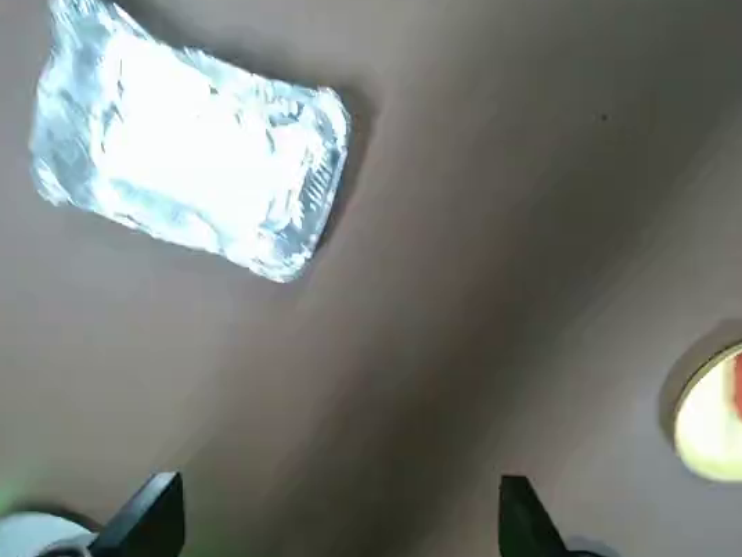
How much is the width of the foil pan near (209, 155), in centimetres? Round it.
about 15 cm
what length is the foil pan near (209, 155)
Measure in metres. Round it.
about 0.23 m
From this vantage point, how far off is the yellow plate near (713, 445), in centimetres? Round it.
about 60 cm
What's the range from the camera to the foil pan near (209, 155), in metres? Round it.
about 0.44 m
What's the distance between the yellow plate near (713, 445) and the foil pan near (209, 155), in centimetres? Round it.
about 61 cm
